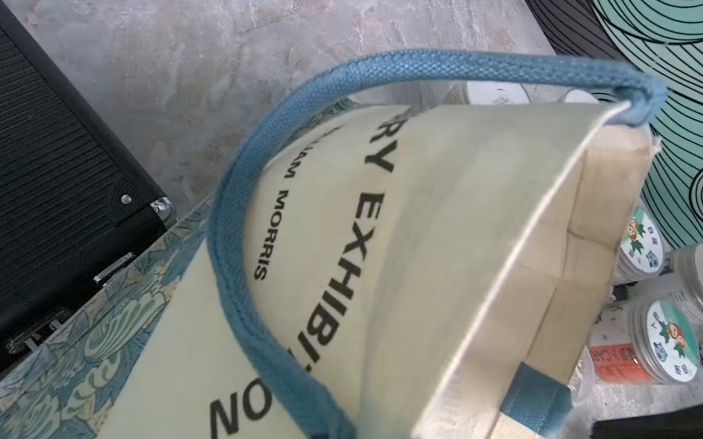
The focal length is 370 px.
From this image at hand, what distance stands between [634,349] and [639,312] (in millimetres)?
37

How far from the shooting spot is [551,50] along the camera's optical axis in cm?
65.4

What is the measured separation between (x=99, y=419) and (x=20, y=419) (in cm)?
6.5

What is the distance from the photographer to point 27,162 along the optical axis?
0.23 metres

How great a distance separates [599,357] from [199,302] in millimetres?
434

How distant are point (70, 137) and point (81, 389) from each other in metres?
0.16

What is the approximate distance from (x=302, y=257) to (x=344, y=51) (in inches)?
15.43

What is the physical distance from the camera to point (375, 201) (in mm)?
116

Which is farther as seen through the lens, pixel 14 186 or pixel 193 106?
pixel 193 106

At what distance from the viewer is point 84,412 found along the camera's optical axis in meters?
0.16

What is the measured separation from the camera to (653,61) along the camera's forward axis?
0.61m

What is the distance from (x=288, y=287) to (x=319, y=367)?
28 millimetres

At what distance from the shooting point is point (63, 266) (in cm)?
21.7

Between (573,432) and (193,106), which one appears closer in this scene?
(193,106)

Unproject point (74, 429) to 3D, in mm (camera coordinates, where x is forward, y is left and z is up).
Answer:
(154, 118, -84)

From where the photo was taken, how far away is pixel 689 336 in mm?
392

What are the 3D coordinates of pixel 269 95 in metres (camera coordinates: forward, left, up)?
(0.393, 0.087, 0.120)

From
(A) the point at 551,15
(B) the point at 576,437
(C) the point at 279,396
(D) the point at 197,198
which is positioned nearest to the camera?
(C) the point at 279,396

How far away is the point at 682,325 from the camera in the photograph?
1.290 feet

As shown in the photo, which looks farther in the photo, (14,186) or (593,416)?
(593,416)

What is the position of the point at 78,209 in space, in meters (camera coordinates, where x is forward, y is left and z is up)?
(0.231, 0.170, 0.005)

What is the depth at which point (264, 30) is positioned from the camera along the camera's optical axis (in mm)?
422

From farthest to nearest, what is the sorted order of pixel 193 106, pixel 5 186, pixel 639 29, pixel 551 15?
1. pixel 551 15
2. pixel 639 29
3. pixel 193 106
4. pixel 5 186
